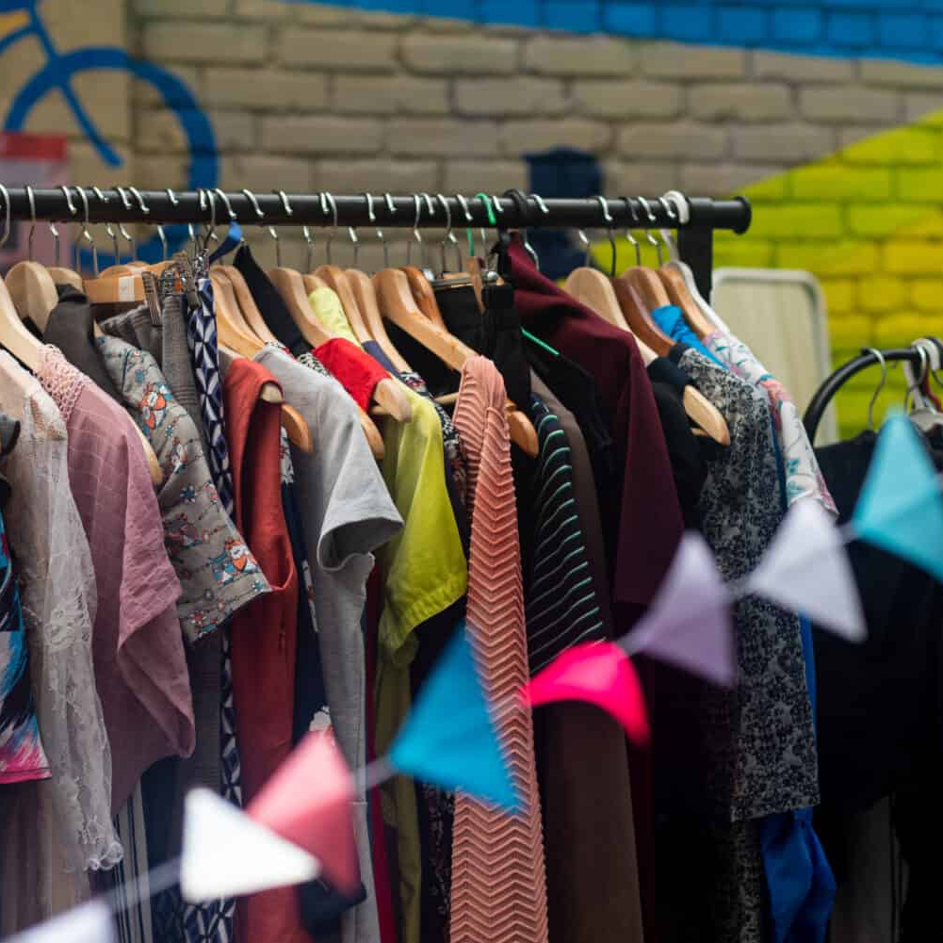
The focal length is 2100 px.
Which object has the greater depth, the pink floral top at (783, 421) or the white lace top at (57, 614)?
The pink floral top

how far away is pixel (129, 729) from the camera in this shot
Approximately 7.9 feet

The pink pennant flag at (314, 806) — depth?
Approximately 8.1 feet

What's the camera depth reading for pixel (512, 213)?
Approximately 9.4 feet

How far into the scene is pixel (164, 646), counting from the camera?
Approximately 7.8 feet

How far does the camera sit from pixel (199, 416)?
Approximately 8.3 feet

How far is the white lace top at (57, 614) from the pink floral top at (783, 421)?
Approximately 3.2 feet

